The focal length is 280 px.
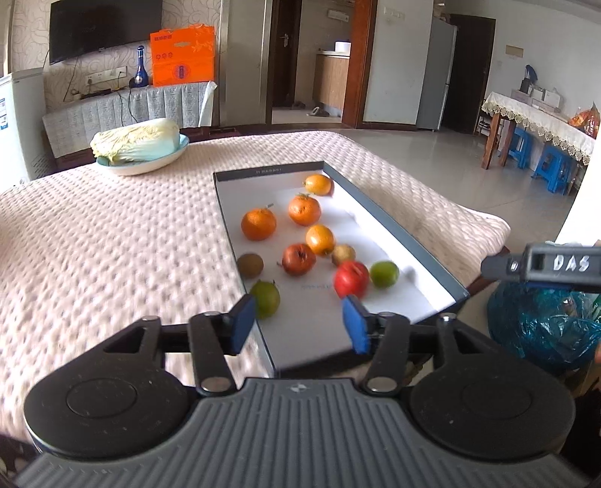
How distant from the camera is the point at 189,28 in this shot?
4.053 ft

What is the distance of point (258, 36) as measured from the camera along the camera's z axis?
1.78 meters

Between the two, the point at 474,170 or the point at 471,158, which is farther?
the point at 471,158

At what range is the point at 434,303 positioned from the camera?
0.795ft

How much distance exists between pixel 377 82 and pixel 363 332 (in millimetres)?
2936

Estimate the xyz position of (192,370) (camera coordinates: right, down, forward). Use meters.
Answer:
(-0.081, 0.102, 0.183)

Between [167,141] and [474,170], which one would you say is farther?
[474,170]

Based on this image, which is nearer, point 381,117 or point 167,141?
point 167,141

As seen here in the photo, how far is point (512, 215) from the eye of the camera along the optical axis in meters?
1.55

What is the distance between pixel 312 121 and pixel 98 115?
2.10 m

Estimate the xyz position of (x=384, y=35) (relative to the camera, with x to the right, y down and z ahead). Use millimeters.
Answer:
(822, -1954, 2148)

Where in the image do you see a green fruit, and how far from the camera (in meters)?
(383,273), 0.256 meters

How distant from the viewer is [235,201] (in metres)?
0.38

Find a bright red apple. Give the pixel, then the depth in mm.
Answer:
[351,279], 235 mm

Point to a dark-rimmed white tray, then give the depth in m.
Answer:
(394, 225), 0.292 m

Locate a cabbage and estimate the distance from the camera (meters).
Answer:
(138, 144), 0.453 meters

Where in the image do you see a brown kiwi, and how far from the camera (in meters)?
(250, 265), 0.258 meters

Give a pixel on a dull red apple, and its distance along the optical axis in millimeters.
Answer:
(298,258), 255 millimeters

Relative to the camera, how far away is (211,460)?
0.120ft

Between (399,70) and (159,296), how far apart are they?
3.08 m

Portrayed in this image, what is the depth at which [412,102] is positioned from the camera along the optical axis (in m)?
2.77

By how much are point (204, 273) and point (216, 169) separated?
10.46 inches

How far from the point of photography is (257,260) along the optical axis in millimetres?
263
